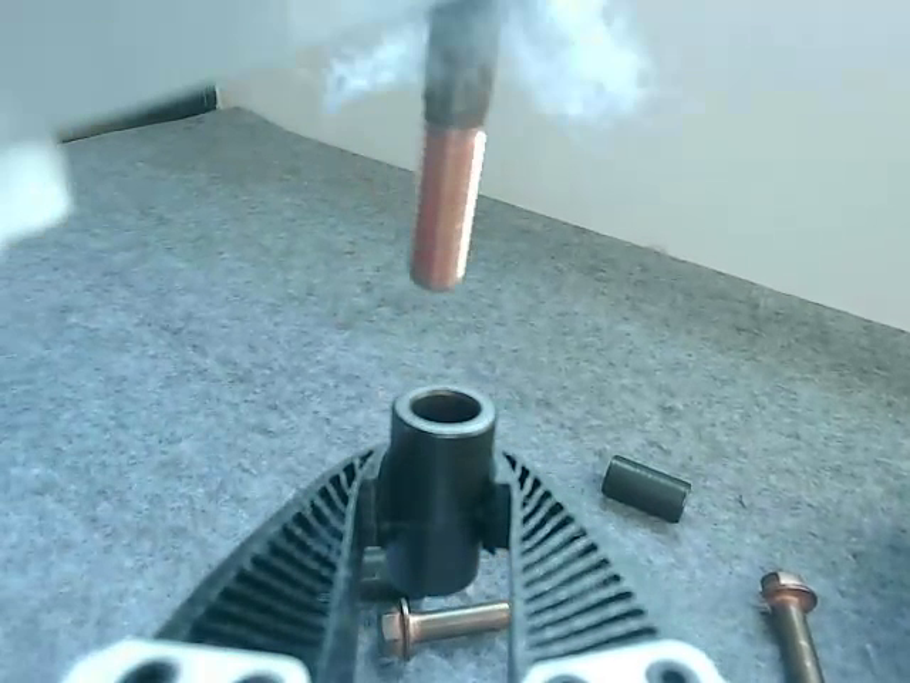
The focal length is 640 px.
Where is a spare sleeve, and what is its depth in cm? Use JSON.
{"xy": [647, 488], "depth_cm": 27.0}
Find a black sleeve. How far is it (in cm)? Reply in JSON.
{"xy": [442, 490], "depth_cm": 11.6}
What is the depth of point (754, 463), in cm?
30.7
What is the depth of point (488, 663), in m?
0.22
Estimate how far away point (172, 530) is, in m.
0.26
